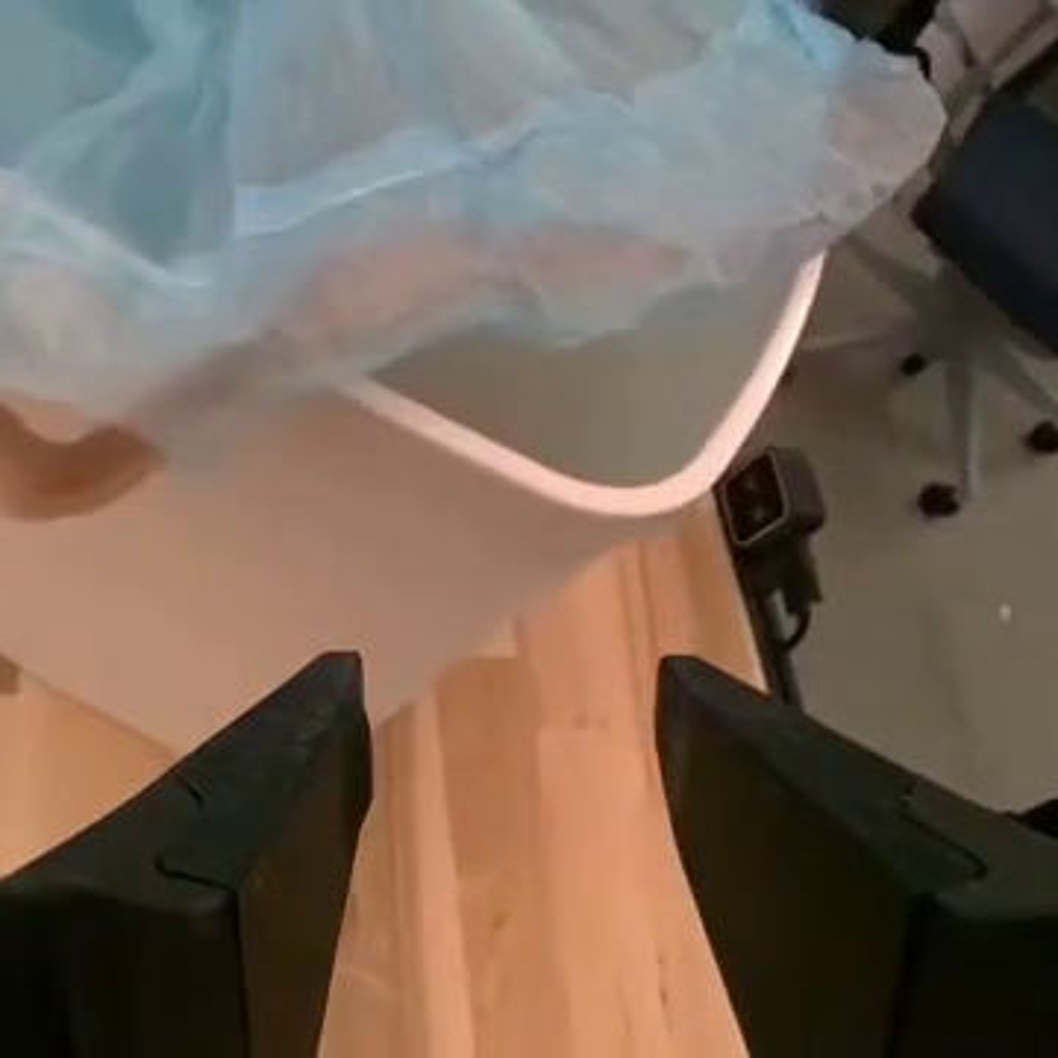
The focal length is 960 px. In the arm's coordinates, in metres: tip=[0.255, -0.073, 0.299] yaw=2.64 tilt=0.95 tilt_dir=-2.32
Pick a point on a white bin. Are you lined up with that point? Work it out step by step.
White bin: at (362, 545)
Spot straight below the gripper: (198, 1000)
Offset right in the picture ≈ -0.005 m, ignoring height (the point only appears right of the landing spot because of the viewpoint)
Offset up in the picture ≈ 0.054 m
Picture right, in the arm's axes = (cos(yaw), sin(yaw)) = (cos(2.64), sin(2.64)) = (-0.877, 0.481)
Picture up, in the arm's axes = (-sin(yaw), cos(yaw)) = (-0.481, -0.877)
Move = offset right · picture right + offset up · picture up = -0.005 · (-0.877, 0.481) + 0.054 · (-0.481, -0.877) = (-0.022, -0.050) m
New position = tip + move = (0.255, -0.073) + (-0.022, -0.050) = (0.233, -0.123) m
Length of the move = √((-0.022)² + (-0.050)²) = 0.055 m
Lined up (within 0.02 m)? 0.055 ≥ 0.02, so no
